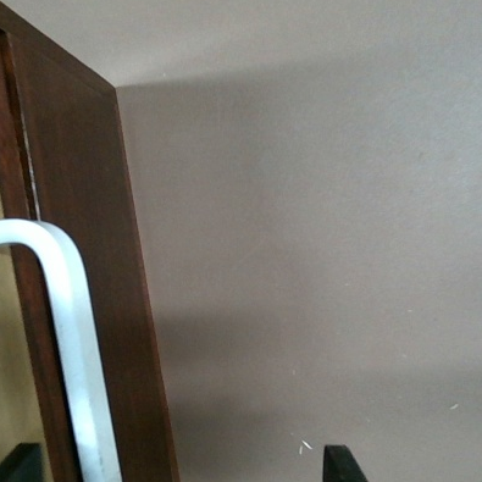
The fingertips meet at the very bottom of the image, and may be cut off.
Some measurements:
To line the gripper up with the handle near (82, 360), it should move 29 mm left and 44 mm up.
